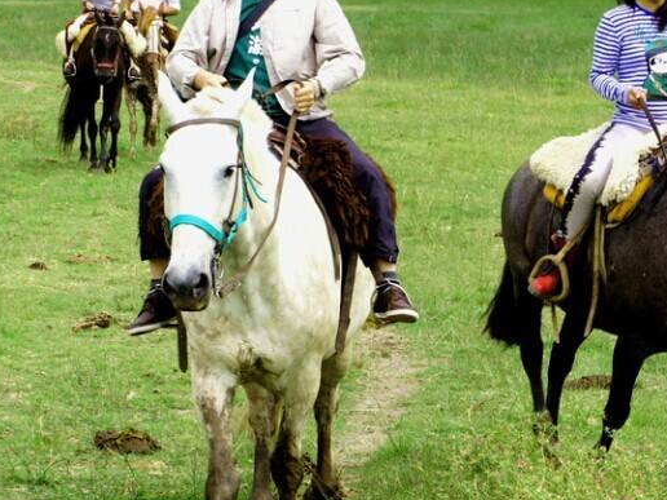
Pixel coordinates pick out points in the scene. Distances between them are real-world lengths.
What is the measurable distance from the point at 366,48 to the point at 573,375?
31174mm

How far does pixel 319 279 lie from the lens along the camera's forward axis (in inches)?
253

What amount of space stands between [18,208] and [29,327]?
517 centimetres

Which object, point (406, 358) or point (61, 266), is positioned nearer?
point (406, 358)

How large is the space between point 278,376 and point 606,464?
142cm

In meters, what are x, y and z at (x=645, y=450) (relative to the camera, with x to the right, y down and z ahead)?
(1.57, 1.00, 8.20)

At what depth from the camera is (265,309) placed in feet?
20.3

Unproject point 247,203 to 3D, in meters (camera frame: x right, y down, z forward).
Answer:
(-0.31, -0.17, 5.93)

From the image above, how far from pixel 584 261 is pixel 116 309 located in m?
4.85

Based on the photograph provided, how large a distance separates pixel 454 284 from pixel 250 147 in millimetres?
6807

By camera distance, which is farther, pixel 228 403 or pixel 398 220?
pixel 398 220

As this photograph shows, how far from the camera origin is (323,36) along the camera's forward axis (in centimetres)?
687

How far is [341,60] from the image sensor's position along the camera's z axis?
22.5ft

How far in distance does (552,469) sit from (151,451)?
2474mm

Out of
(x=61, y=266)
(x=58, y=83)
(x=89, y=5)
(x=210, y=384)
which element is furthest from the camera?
(x=58, y=83)

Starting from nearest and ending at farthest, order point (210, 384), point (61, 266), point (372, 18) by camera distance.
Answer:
point (210, 384) → point (61, 266) → point (372, 18)

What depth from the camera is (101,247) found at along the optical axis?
1424 centimetres

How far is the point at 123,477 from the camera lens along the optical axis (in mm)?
7993

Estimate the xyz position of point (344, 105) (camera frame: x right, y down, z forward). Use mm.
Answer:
(182, -2386, 26951)

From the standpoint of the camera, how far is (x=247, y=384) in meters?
6.46

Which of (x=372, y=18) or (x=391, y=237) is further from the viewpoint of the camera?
(x=372, y=18)

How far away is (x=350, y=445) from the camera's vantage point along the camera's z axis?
8.63 metres

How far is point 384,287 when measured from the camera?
281 inches
